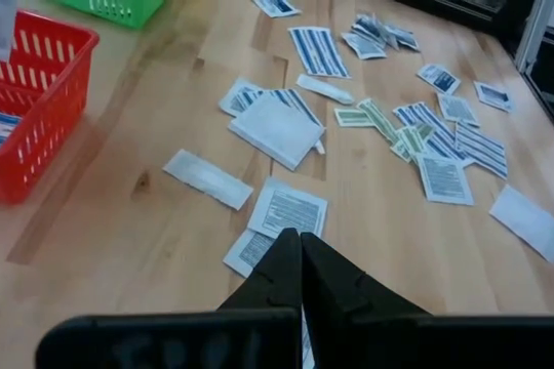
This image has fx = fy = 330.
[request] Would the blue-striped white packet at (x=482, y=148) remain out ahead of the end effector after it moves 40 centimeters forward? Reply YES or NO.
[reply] NO.
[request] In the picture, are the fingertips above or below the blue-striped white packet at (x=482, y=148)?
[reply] Below.
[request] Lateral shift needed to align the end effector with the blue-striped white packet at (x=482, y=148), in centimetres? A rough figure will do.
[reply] Right 21 centimeters.
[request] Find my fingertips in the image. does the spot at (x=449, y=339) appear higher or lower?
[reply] Lower.
